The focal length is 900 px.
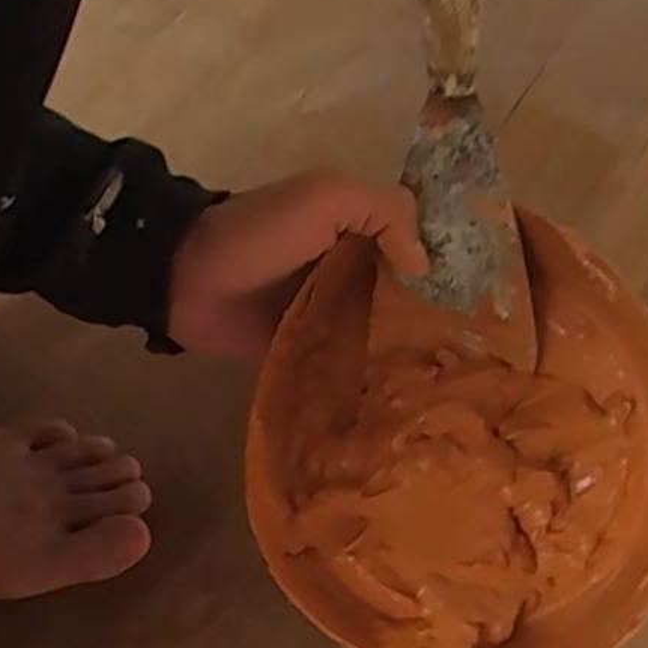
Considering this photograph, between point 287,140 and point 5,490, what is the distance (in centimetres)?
34.0

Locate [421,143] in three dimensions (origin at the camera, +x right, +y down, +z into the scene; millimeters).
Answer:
(40, -72, 367)

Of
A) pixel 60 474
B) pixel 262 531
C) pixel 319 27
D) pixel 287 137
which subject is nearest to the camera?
pixel 262 531

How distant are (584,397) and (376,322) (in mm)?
95

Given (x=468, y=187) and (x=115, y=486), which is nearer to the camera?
(x=468, y=187)

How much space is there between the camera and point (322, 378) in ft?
1.301

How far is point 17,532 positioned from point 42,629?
0.166ft

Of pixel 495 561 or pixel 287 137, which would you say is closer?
pixel 495 561

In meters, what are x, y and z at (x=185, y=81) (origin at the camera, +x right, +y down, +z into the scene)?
(-0.107, -0.187, 0.719)

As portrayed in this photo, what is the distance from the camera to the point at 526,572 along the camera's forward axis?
36.5 cm

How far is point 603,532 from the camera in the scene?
1.204 ft

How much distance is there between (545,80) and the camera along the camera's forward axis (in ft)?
2.420

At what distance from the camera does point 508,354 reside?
38.3cm

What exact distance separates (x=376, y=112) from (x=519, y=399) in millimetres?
529

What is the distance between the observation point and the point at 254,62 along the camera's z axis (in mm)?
733

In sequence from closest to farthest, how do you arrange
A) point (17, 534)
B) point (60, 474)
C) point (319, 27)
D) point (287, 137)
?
1. point (17, 534)
2. point (60, 474)
3. point (287, 137)
4. point (319, 27)

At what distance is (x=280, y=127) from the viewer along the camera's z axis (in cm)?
69.1

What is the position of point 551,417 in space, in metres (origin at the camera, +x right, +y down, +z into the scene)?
(0.098, 0.040, 0.381)

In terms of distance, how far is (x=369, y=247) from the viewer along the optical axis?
37.0 cm

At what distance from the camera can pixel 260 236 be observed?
0.349 metres

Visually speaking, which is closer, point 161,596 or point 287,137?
point 161,596

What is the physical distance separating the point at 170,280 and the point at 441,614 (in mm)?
172

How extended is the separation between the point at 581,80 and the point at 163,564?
0.545 meters
